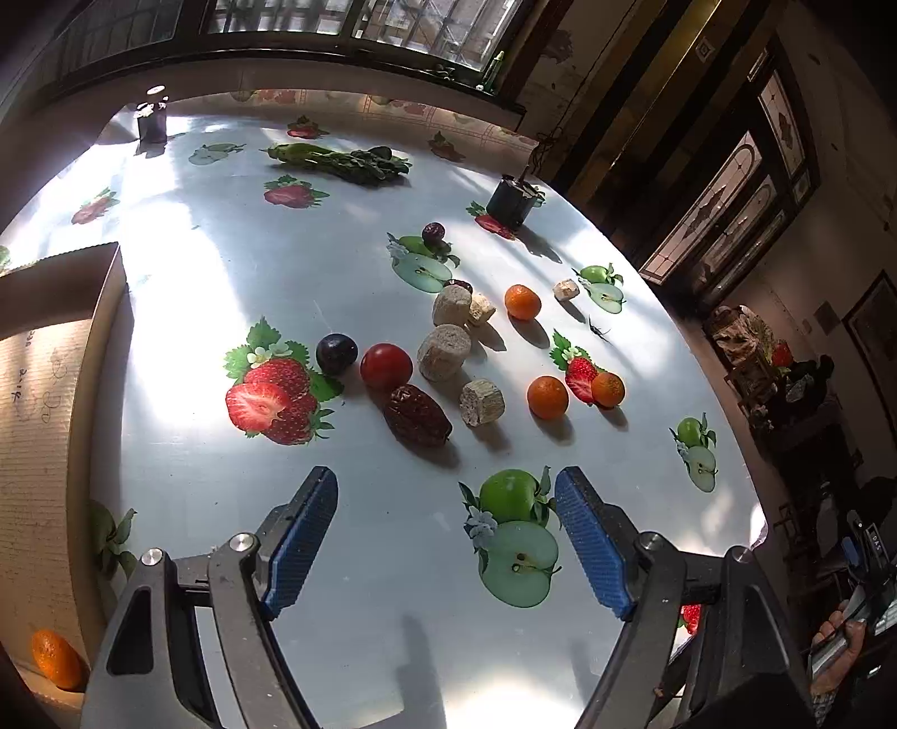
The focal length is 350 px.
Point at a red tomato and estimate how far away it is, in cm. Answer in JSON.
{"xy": [387, 368], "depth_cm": 20.4}
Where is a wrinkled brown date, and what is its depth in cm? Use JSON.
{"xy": [412, 414], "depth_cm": 19.5}
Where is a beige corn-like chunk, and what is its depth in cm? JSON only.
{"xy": [481, 398], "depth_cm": 21.4}
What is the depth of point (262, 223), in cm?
27.0
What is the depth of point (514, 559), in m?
0.18
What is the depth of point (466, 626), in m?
0.15
